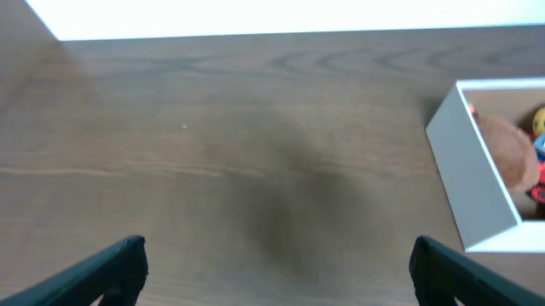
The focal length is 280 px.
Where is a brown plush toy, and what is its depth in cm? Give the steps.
Position in the image: (507, 141)
Edge pixels: (496, 116), (529, 187)
Span in pixels = √((529 − 496)² + (187 − 116)²) = 78 px
True span ≈ 8.8 cm
Distance from the camera = focal length × true span ÷ span in pixels = 280 × 8.8 ÷ 78 = 31.6 cm
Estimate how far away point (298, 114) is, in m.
0.464
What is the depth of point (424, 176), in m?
0.388
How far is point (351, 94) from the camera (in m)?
0.479
